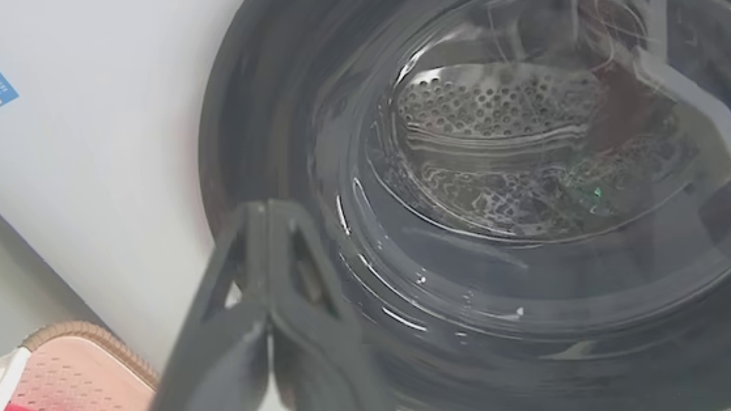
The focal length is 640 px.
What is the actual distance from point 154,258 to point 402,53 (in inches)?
11.61

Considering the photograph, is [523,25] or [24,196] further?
[24,196]

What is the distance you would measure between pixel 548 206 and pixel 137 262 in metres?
0.35

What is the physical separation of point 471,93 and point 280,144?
14.0cm

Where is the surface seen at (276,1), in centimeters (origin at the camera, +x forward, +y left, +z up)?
(38.6, 5.4, 12.5)

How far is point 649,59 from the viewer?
43.9cm

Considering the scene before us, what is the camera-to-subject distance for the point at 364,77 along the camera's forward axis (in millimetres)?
429

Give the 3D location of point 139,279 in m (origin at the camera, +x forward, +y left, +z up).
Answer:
(0.582, 0.211, -0.070)

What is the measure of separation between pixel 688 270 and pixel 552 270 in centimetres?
9.3

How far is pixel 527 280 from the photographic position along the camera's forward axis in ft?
1.71

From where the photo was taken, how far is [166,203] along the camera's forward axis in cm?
52.3

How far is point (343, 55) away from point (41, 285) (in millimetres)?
405

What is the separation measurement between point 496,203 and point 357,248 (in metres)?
0.11

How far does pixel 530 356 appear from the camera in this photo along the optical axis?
523 mm

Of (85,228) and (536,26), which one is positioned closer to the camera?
(536,26)

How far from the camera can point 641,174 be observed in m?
0.49

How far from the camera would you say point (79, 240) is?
1.830 feet

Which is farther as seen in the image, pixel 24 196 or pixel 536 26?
pixel 24 196

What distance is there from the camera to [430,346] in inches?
20.64

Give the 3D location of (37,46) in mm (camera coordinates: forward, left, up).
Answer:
(444, 243, 118)

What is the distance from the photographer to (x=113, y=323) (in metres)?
0.62
